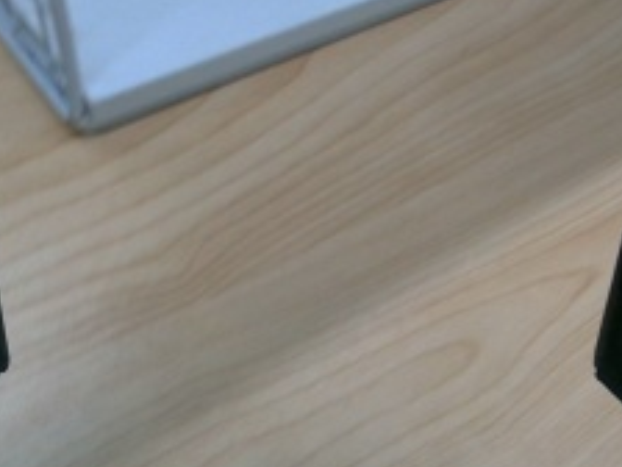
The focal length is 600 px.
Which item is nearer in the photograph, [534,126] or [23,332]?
[23,332]

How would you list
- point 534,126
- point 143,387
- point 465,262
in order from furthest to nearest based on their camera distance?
point 534,126, point 465,262, point 143,387

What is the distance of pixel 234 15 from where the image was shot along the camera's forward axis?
0.218 meters

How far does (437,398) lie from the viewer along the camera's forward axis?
0.491 feet

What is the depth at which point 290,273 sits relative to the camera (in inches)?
6.47

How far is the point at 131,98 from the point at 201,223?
0.157ft

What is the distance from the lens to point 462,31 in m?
0.247

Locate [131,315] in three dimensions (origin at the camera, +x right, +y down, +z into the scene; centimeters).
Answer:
(-4.6, 2.1, 14.9)

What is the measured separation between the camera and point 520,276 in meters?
0.176

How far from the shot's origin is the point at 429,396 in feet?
0.491

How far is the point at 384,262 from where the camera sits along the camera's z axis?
0.172 meters

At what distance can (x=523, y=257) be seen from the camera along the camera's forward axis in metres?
0.181

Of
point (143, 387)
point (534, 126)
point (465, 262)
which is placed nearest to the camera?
point (143, 387)

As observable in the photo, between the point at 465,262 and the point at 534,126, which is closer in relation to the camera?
the point at 465,262

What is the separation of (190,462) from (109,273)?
0.179 feet

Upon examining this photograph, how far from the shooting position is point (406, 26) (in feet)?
0.799

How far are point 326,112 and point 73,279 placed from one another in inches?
3.92

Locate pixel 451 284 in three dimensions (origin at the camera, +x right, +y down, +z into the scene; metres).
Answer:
(0.038, 0.014, 0.171)

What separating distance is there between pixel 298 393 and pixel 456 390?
40 mm

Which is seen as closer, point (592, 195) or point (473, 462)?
point (473, 462)

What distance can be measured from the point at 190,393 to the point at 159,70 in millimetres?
104

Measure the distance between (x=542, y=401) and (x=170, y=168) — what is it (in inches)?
4.75

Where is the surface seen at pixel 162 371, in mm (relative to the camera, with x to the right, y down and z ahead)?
(-36, 33, 142)
